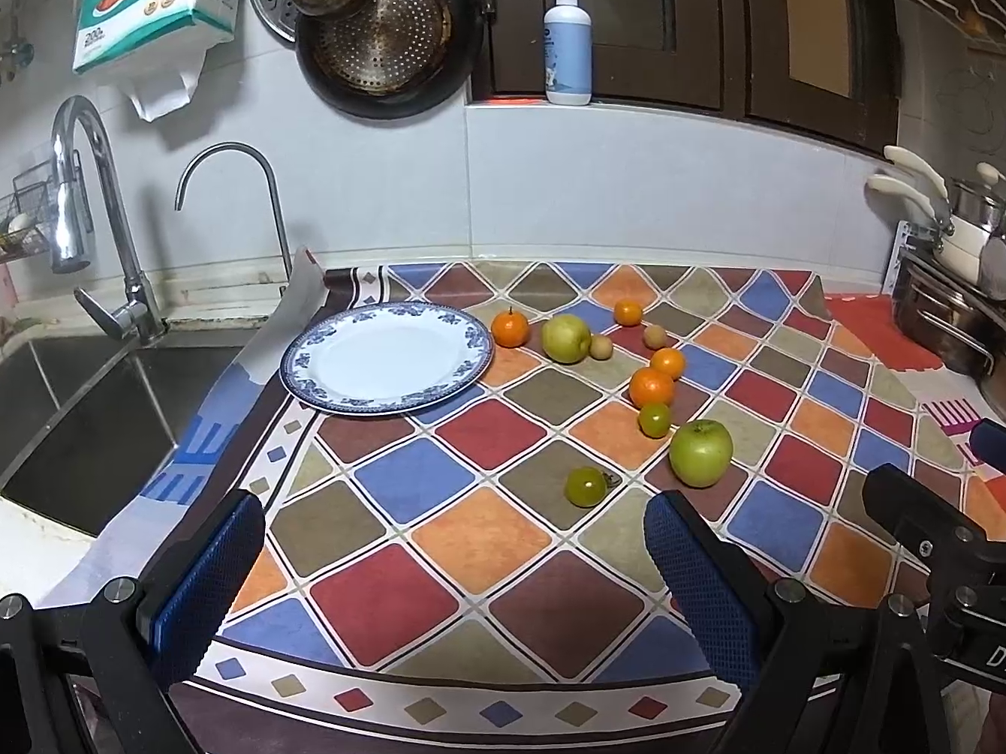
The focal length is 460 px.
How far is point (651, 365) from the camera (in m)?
0.423
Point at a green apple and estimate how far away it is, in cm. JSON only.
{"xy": [699, 453], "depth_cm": 28.8}
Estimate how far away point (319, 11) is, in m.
0.381
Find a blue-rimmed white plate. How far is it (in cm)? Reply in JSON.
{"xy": [382, 358], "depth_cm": 48.2}
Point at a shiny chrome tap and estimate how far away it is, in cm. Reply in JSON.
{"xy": [136, 314], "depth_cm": 56.2}
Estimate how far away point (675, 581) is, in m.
0.086
